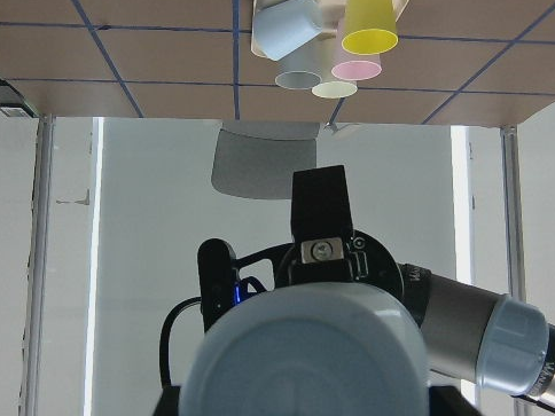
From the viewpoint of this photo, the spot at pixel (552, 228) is two hundred fifty-three centimetres away.
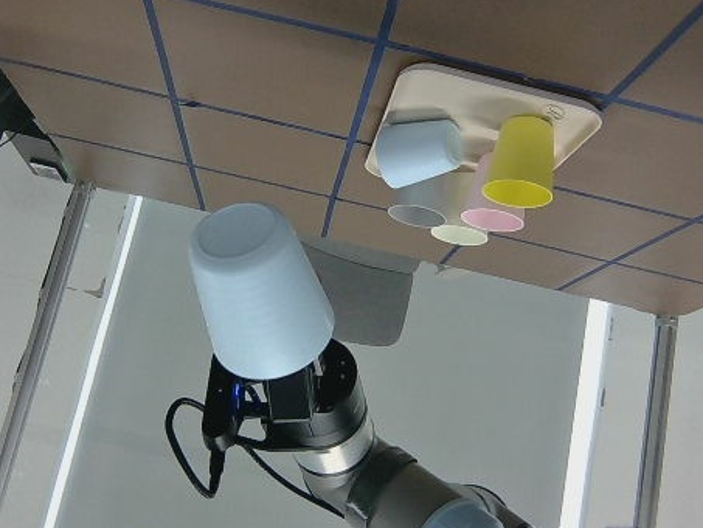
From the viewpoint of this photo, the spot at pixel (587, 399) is two hundred forty-nine centimetres away.
